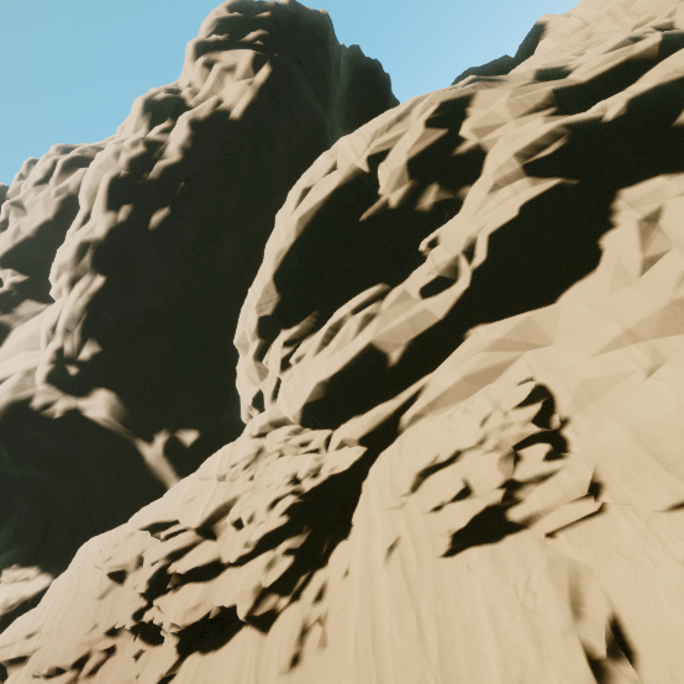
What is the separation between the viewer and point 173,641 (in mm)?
11539

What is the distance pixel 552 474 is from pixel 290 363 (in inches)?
396

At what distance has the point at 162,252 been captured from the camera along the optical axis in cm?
2984

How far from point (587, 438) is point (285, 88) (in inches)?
1283

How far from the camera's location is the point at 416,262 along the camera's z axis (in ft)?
47.4

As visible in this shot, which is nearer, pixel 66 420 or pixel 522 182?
pixel 522 182

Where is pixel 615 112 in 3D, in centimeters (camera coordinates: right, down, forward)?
(799, -671, 1117)

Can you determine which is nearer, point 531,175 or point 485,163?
point 531,175

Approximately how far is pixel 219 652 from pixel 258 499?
12.5 ft

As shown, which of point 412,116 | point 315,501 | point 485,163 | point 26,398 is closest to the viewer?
point 315,501

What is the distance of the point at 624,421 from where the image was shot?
343 inches

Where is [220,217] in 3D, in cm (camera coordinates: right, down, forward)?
(-943, -966, 3013)

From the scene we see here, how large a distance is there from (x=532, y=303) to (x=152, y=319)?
91.0ft

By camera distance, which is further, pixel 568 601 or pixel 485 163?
pixel 485 163

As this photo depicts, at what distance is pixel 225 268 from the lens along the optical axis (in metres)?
31.6

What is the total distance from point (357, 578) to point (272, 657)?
2.46 m

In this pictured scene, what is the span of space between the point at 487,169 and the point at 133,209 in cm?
2724

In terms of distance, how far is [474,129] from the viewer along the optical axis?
13.5 metres

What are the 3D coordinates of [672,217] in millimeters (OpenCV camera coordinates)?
(8878, -3355, 10431)

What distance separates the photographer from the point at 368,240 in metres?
15.3

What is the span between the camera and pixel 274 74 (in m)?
30.0

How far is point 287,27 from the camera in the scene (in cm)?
3664

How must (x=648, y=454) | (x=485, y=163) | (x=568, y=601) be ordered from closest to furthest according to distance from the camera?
1. (x=568, y=601)
2. (x=648, y=454)
3. (x=485, y=163)
